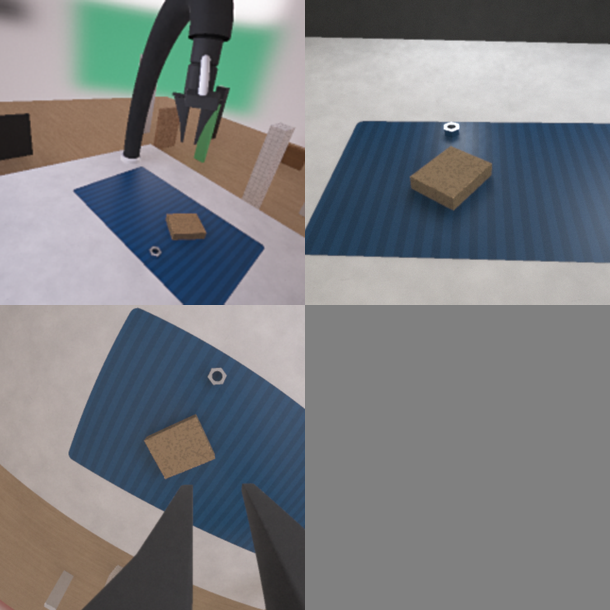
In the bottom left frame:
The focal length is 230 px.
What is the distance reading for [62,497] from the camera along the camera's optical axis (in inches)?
20.06

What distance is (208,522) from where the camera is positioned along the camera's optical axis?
0.46m

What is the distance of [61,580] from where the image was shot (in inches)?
75.81

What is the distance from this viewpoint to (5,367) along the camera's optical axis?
416 mm

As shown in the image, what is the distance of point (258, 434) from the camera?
368 millimetres

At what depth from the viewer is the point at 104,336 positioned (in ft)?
1.17

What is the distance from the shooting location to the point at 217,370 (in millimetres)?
331

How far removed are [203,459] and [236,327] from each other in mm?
224

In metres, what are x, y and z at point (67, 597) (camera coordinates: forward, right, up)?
(2.290, -1.047, -1.619)

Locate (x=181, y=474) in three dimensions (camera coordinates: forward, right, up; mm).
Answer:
(425, 53, -31)

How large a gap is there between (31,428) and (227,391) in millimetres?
400

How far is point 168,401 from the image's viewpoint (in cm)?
37.9

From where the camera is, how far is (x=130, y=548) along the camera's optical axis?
20.81 inches

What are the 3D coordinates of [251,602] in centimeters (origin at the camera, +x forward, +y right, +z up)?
(54.6, 27.3, -43.0)

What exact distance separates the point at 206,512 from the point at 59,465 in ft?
1.05
